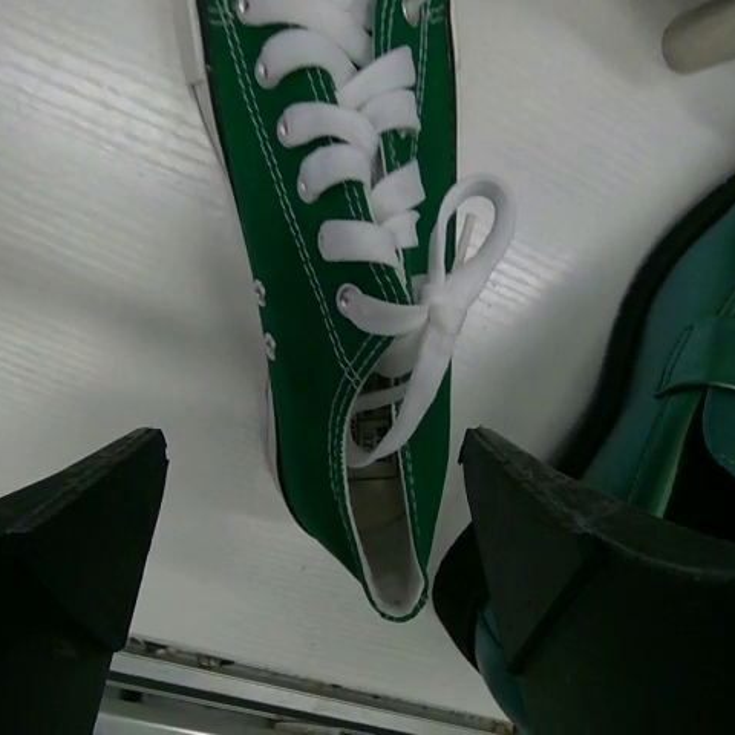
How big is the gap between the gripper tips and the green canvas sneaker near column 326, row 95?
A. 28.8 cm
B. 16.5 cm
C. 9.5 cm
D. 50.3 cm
C
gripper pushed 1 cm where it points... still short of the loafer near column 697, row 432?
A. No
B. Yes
B
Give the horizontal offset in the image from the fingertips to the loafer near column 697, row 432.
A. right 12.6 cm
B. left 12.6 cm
A
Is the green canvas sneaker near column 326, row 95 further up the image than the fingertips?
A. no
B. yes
B
